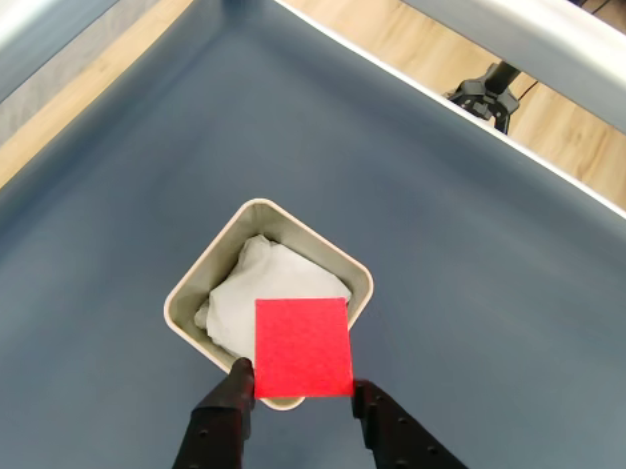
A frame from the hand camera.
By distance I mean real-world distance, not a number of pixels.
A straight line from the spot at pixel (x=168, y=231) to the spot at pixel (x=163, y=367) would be 6.9 cm long.
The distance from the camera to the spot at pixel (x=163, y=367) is 27.3 cm.
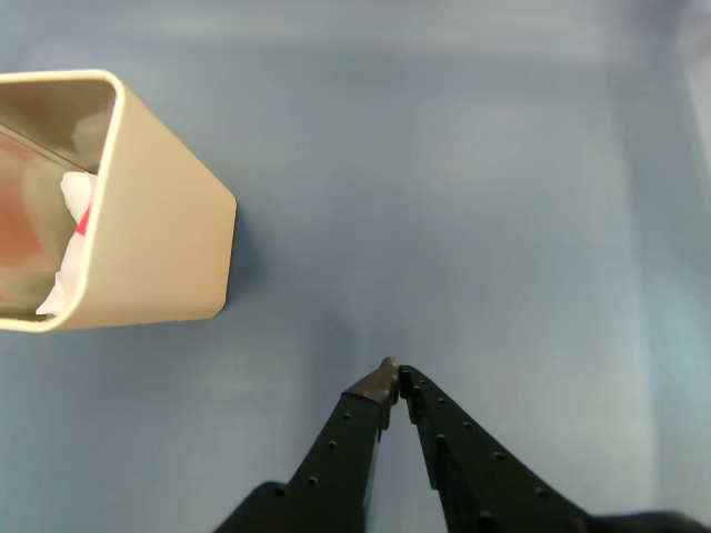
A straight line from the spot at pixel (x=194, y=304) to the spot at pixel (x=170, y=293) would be 2.7 cm long.
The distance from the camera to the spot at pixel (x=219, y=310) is 20.6 cm.
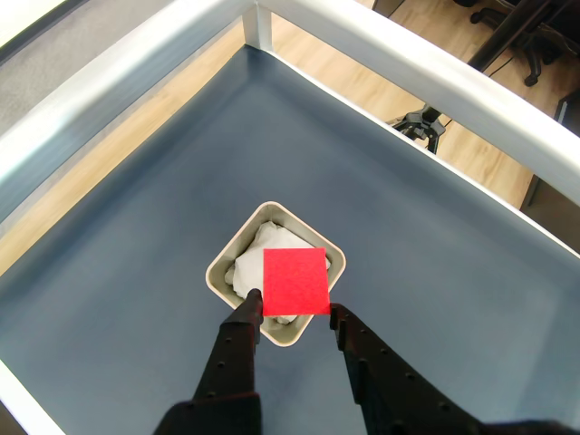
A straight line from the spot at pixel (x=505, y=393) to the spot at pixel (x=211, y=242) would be 26.9 cm long.
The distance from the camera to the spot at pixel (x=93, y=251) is 28.9 cm.
